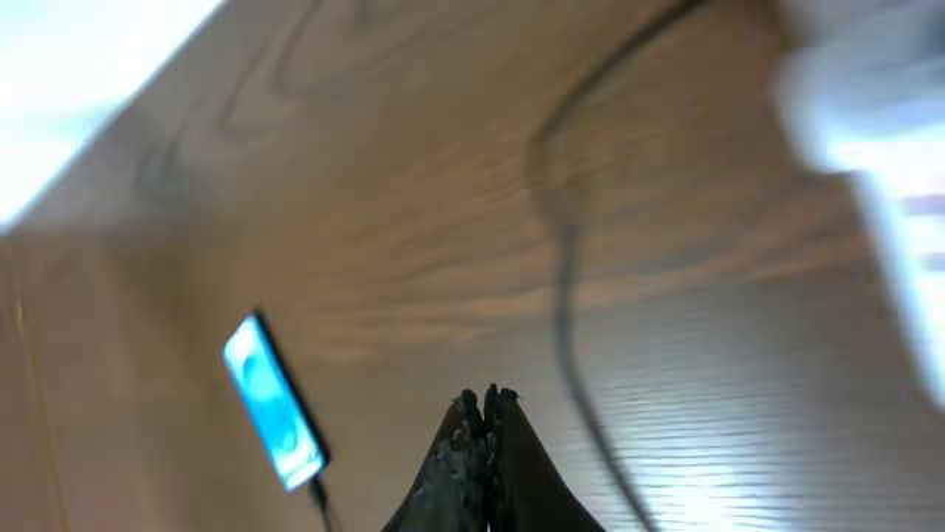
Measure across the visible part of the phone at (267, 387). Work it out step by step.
Physical span ≈ 15.6 cm
Edges: (239, 327), (309, 477)
Apparent span = √((309 - 239)² + (477 - 327)²) = 166 px
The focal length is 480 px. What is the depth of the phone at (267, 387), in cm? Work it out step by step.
Distance from the camera = focal length × physical span / apparent span = 480 × 15.6 / 166 = 45.1 cm
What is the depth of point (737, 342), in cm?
23.9
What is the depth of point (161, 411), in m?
0.586
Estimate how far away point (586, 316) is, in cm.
28.0
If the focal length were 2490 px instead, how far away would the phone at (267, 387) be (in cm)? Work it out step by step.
Distance from the camera = focal length × physical span / apparent span = 2490 × 15.6 / 166 = 234.0 cm
